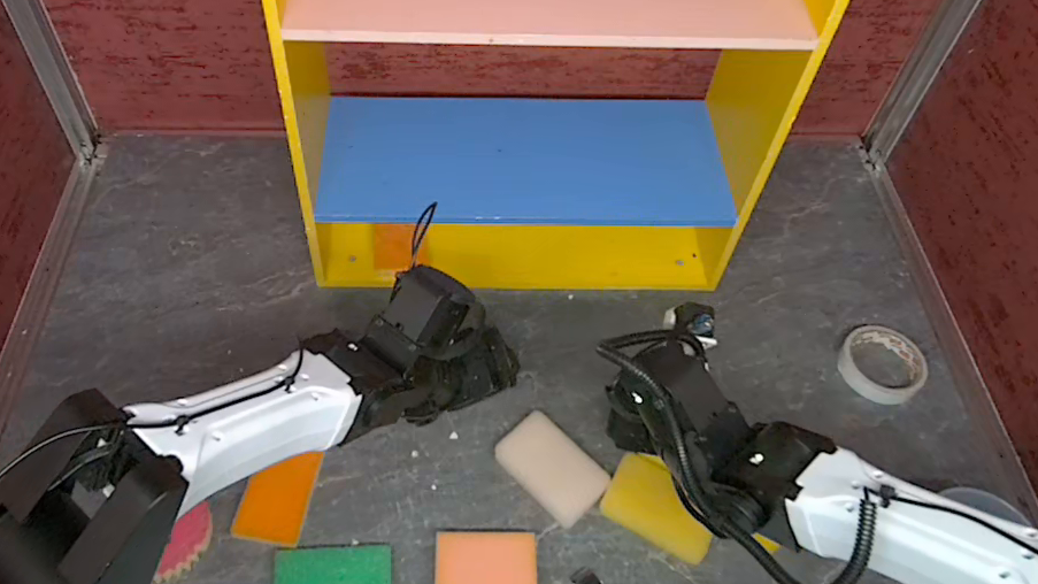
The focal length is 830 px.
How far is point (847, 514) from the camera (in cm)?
55.3
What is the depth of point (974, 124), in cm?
107.0
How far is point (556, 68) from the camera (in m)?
1.18
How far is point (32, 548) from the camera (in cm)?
46.2
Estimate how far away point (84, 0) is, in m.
1.09
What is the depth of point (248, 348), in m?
1.01
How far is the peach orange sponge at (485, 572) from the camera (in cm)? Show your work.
Edge pixels: (431, 572), (539, 572)
Physical size ≈ 10.7 cm
Size in the image = 539 - 431 = 108 px
Depth = focal length × physical size / size in the image = 830 × 10.7 / 108 = 82.2 cm
